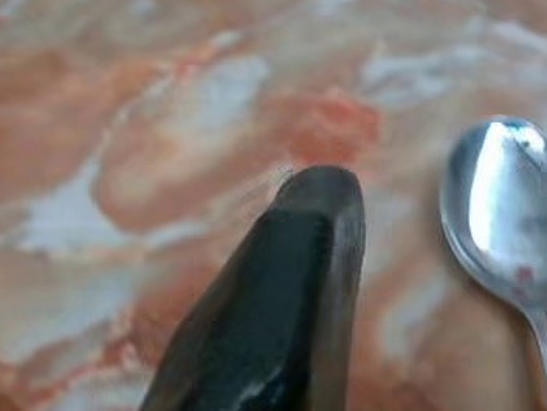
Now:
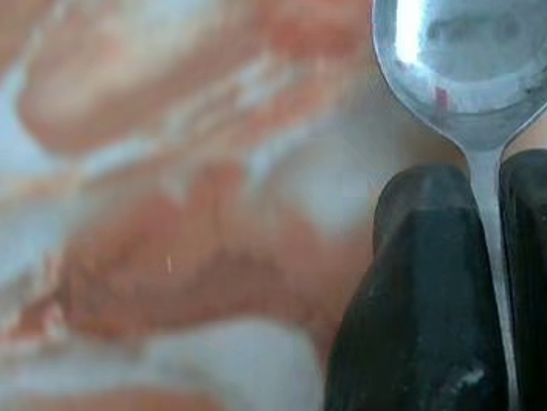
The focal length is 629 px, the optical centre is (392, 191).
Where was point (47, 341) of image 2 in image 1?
[124, 371]
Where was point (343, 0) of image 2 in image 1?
[346, 119]
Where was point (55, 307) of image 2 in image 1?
[129, 346]
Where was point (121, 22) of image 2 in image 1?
[172, 128]
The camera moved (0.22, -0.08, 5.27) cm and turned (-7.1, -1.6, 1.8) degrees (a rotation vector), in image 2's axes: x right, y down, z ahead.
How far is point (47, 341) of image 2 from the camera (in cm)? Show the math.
In image 1: (124, 371)
Lens distortion: small
With the camera's turn undone = (124, 371) rotated by (7.1, 1.6, -1.8) degrees = (156, 295)
Shift in x = 156 - 47 = 109 px
Pixels from centre = 156 - 392 = -236 px
Depth = (focal length × move right - pixels from centre × move ahead) / shift = (629 × 0.22 - (-236) × 5.27) / 109 = (138.38 - (-1243.72)) / 109 = 1382.1 / 109 = 12.7 cm
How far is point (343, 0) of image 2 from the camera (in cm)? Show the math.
In image 1: (346, 119)
Lens distortion: small
With the camera's turn undone = (346, 119) rotated by (7.1, 1.6, -1.8) degrees = (359, 40)
Shift in y = 40 - 0 = 40 px
Pixels from centre = 40 - 191 = -151 px
Depth = (focal length × move down - pixels from centre × move ahead) / shift = (629 × (-0.08) - (-151) × 5.27) / 40 = (-50.32 - (-795.77)) / 40 = 745.45 / 40 = 18.6 cm
